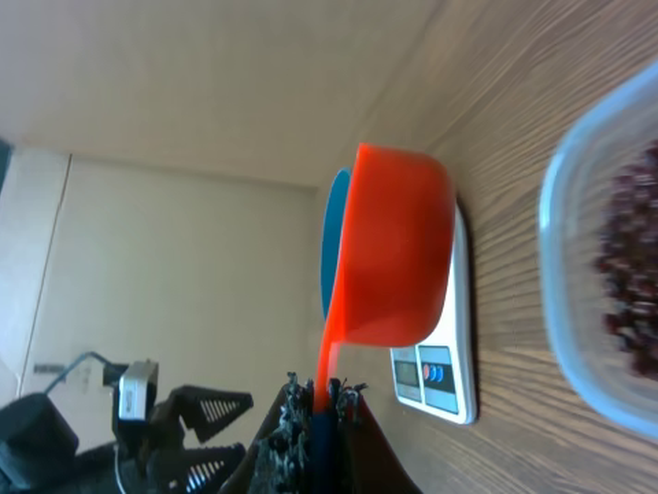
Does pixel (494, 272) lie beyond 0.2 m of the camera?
yes
